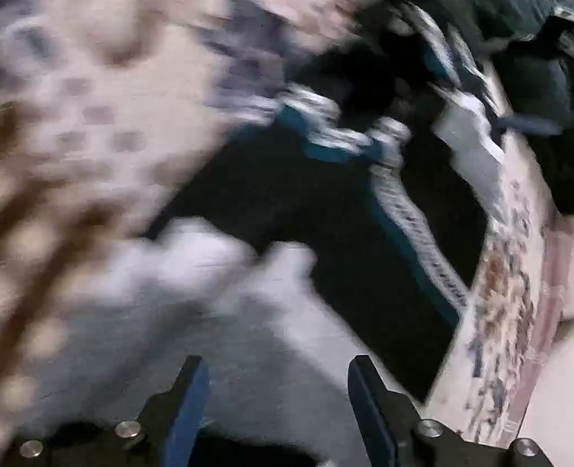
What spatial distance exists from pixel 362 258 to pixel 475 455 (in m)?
0.156

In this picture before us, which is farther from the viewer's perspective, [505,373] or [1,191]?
[505,373]

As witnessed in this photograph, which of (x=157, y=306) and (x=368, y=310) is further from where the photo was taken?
(x=368, y=310)

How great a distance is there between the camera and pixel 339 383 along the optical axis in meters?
0.188

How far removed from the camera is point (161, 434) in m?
0.068

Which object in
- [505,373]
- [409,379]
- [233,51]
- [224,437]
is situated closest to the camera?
[224,437]

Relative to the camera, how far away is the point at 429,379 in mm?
254

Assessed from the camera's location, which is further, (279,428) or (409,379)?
(409,379)

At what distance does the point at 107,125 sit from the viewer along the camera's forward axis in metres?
0.140

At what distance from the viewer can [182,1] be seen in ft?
0.552

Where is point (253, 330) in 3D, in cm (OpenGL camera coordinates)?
(-1.7, -4.7, -16.2)

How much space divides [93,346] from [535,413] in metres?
0.916

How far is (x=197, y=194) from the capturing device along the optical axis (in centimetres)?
15.9

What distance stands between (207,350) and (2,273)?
0.101 m

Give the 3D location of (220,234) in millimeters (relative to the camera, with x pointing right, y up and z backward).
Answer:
(-32, 0, -161)

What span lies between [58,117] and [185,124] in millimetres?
66

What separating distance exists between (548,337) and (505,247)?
32.6 centimetres

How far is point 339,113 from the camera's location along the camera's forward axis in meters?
0.215

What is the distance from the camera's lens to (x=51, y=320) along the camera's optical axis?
0.114m

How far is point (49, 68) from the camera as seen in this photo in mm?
121

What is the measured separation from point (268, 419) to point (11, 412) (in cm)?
12.9

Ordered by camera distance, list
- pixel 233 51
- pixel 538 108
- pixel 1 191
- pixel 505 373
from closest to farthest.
1. pixel 1 191
2. pixel 233 51
3. pixel 505 373
4. pixel 538 108

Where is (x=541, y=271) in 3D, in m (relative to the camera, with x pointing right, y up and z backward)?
(0.561, -0.063, -0.594)
